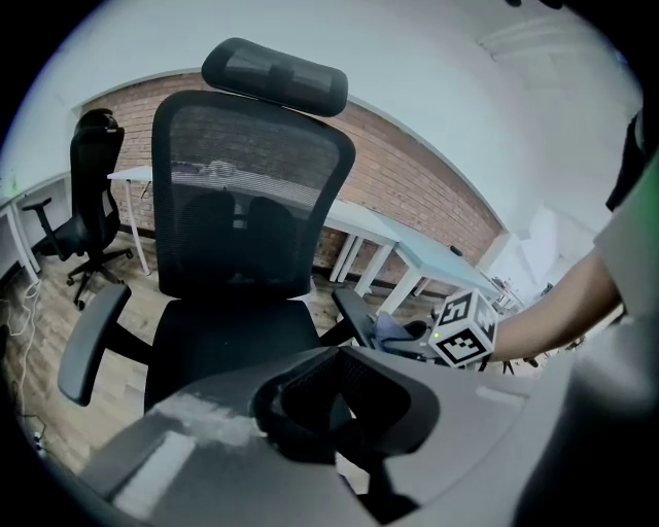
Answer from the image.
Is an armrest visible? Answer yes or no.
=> yes
